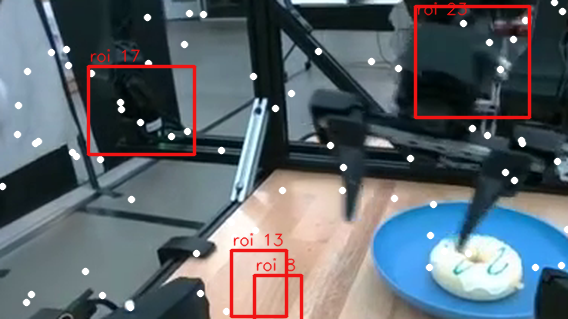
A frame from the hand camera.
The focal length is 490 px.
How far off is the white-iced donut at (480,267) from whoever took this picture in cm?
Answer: The distance from the camera to the white-iced donut at (480,267) is 42.2 centimeters.
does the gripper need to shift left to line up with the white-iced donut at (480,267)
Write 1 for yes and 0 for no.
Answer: 0
